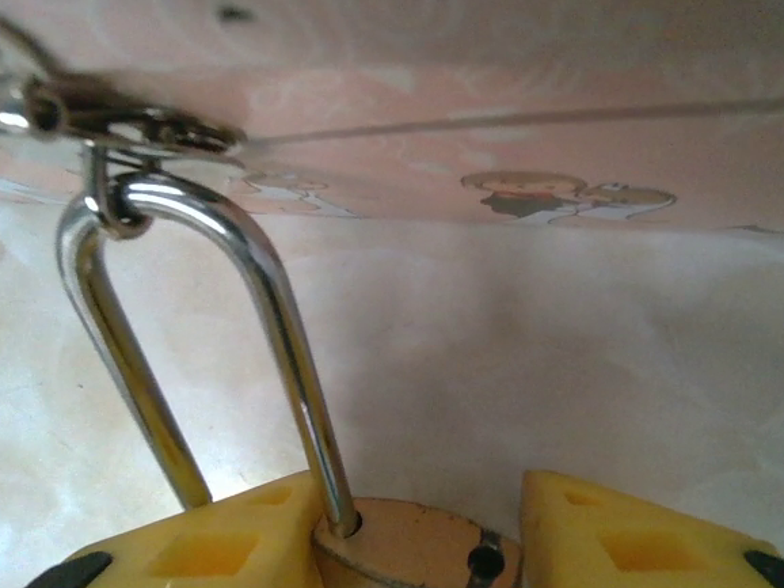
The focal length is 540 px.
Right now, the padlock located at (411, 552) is 1.4cm from the gripper tips.
